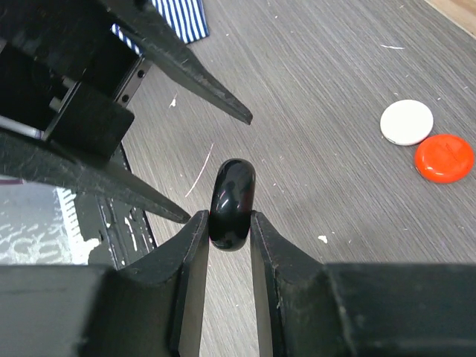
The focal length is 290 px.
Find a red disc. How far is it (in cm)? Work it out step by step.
Position in the image: (443, 156)
Opposite edges: (441, 134), (446, 182)
Size in pixels = sqrt((446 - 441)**2 + (182 - 134)**2) = 48 px
Physical size ~ 4.8 cm
Distance = focal length * physical size / size in pixels = 290 * 4.8 / 48 = 29.0 cm
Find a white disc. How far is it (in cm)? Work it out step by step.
Position in the image: (407, 120)
Opposite edges: (406, 100), (406, 145)
Size in pixels = 145 - 100 = 45 px
Physical size ~ 4.9 cm
Distance = focal length * physical size / size in pixels = 290 * 4.9 / 45 = 31.6 cm
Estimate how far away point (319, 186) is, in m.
0.33
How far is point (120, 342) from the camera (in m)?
0.04
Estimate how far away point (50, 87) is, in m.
0.16
